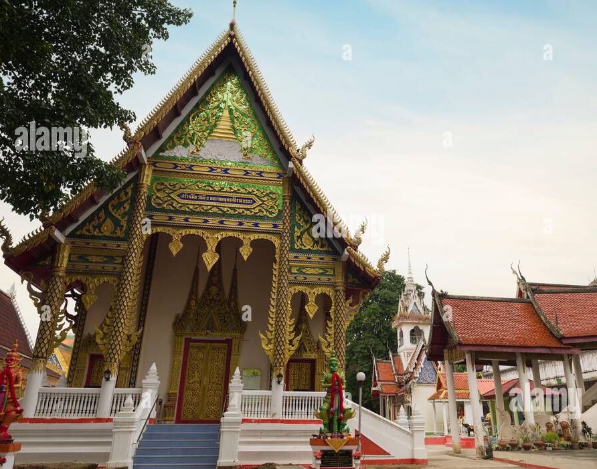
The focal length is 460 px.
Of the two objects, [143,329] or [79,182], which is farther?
[143,329]

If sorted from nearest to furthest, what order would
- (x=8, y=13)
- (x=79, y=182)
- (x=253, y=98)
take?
(x=8, y=13)
(x=79, y=182)
(x=253, y=98)

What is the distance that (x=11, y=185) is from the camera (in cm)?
805

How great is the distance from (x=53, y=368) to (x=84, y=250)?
17.3 metres

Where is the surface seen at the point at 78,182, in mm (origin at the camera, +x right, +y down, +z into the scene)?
(-3896, -913, 8741)

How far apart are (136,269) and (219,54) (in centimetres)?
672

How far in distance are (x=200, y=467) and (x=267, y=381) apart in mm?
4446

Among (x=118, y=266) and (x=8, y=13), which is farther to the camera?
(x=118, y=266)

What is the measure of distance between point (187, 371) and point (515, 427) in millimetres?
10166

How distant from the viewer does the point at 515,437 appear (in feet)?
43.1

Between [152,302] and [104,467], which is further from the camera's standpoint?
[152,302]

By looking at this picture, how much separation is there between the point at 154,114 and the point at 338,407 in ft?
29.4

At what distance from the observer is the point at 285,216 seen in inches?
490

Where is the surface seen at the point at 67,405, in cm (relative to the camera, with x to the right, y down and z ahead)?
(-497, 373, 1034)

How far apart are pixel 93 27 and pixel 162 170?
4.41 meters

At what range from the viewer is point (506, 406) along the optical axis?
22.9 m

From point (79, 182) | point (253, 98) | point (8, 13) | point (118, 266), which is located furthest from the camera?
point (253, 98)

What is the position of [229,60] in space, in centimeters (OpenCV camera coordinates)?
(-197, -515, 1418)

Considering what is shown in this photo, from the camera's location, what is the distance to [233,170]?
42.0 feet

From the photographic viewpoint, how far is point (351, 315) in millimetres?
12950

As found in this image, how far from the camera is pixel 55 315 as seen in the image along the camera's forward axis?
1090 cm

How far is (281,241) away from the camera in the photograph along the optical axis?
1221 cm

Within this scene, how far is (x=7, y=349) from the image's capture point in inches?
736
